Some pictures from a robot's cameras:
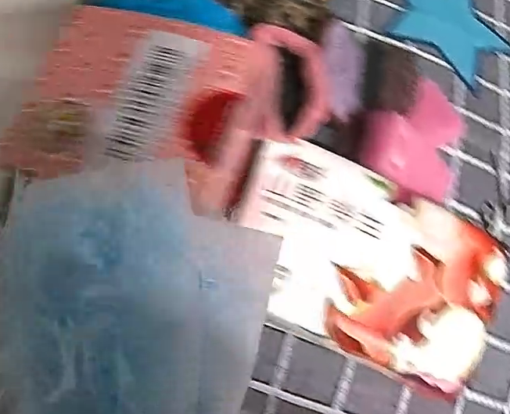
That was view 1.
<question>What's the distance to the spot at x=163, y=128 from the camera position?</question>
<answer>Estimated at 16.0 centimeters.</answer>
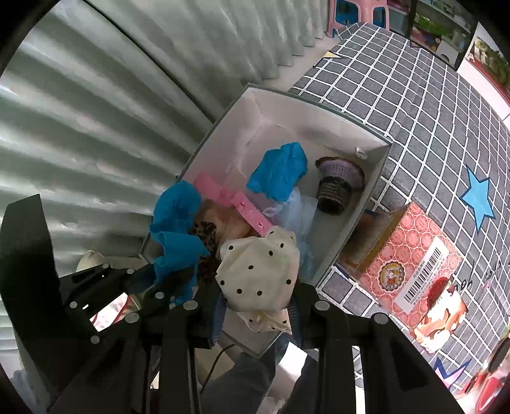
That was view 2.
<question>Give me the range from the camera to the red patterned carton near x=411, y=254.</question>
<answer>11.2 centimeters.</answer>
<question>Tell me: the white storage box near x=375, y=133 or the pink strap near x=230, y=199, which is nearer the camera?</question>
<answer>The closer one is the white storage box.</answer>
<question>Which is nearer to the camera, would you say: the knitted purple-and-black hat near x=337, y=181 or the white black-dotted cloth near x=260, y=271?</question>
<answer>The closer one is the white black-dotted cloth.</answer>
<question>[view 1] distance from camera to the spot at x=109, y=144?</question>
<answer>15.7 centimeters from the camera.</answer>
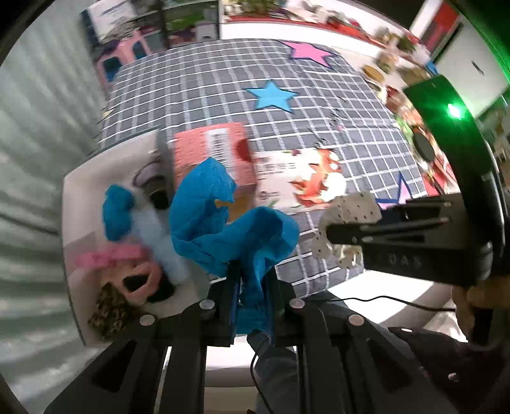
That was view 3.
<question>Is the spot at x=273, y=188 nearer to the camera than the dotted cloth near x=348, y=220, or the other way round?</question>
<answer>I'd say the dotted cloth near x=348, y=220.</answer>
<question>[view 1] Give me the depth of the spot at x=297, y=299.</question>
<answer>Roughly 23.2 centimeters from the viewpoint.</answer>
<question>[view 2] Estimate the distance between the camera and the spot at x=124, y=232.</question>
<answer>It's 82.4 centimeters away.</answer>
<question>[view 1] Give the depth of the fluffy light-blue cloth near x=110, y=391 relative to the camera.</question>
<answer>The fluffy light-blue cloth near x=110, y=391 sits about 8.2 centimeters away.</answer>
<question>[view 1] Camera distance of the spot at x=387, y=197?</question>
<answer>It's 25.0 centimeters away.</answer>
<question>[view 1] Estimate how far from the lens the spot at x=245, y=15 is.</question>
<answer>Approximately 28.9 centimeters.</answer>
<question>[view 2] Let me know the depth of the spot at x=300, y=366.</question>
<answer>The camera is 72.1 centimeters from the spot at x=300, y=366.</answer>
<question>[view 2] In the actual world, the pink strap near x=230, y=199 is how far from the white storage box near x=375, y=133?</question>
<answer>roughly 20.2 centimeters</answer>
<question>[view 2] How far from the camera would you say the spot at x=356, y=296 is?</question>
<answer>Its depth is about 24.8 centimeters.</answer>
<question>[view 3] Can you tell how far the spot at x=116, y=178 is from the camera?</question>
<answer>Maybe 30.7 centimeters.</answer>
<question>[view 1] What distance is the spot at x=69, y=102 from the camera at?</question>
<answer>Maybe 16.2 centimeters.</answer>
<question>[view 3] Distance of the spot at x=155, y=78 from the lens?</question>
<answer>Close to 39.7 centimeters.</answer>
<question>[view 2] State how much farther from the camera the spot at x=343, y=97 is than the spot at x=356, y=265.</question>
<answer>Close to 13.8 centimeters.</answer>
